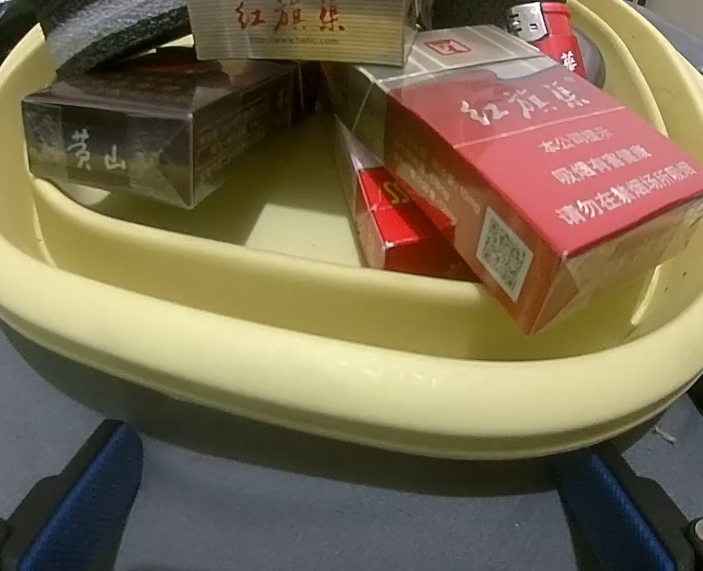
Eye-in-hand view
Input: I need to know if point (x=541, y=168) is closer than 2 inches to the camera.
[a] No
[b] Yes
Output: [a]
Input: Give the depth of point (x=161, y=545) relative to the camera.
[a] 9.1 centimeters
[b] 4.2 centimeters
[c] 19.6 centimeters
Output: [a]
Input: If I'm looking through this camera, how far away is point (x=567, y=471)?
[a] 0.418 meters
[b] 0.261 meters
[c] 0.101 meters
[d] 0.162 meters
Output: [c]
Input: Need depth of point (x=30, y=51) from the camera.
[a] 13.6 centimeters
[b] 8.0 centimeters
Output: [a]
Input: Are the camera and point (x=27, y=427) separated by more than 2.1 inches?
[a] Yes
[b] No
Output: [a]
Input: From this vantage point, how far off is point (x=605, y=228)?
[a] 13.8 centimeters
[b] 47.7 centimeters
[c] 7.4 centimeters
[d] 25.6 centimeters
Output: [c]
